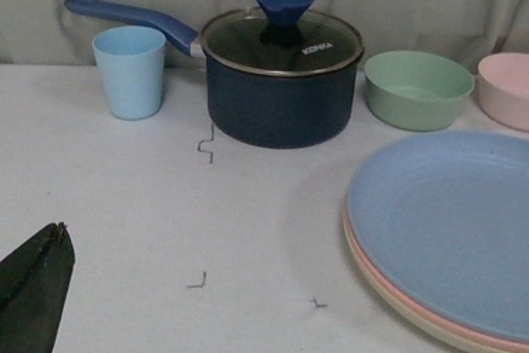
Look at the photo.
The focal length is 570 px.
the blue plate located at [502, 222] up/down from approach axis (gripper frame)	Down: 0.248 m.
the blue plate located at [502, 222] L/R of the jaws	Right.
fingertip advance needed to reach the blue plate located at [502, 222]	0.283 m.
